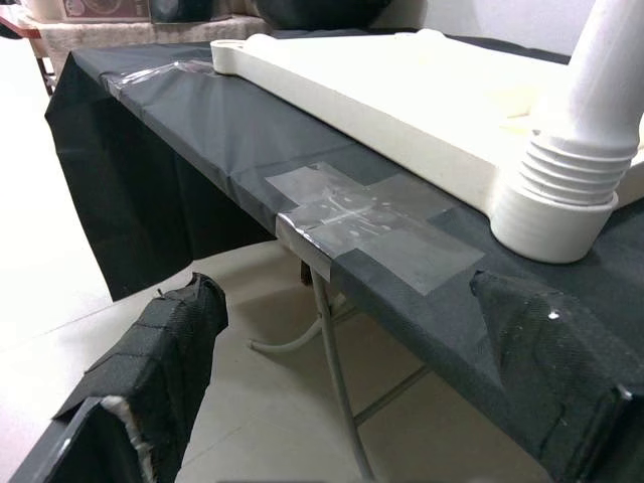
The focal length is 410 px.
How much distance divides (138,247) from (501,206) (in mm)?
795

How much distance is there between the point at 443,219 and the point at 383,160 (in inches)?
3.80

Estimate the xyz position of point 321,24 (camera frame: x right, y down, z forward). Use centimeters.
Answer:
(-1.1, -49.5, 92.1)

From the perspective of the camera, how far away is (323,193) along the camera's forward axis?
0.937 feet

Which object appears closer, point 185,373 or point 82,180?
point 185,373

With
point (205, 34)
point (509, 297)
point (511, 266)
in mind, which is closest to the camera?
point (509, 297)

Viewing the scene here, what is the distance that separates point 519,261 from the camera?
0.738 feet

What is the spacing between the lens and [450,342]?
17.7cm

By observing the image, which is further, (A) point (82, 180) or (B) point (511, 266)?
(A) point (82, 180)

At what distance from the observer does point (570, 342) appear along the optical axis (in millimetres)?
69

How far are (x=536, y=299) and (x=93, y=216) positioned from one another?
2.830ft

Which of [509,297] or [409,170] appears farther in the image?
[409,170]

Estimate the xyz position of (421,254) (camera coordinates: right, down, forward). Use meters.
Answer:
(0.053, 0.007, 0.228)

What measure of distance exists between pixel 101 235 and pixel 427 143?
2.419ft

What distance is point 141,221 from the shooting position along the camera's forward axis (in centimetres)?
82.9

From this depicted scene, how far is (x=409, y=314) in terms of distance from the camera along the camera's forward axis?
191 millimetres

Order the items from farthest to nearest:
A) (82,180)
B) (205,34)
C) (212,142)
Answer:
(205,34)
(82,180)
(212,142)

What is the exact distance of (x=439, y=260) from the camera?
0.224 metres

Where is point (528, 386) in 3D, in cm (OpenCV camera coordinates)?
(4.0, 2.8, 7.9)

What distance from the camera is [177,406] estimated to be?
0.247 feet

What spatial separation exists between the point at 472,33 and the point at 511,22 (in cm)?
9.1

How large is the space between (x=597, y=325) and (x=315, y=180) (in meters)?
0.245

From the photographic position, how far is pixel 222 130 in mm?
381
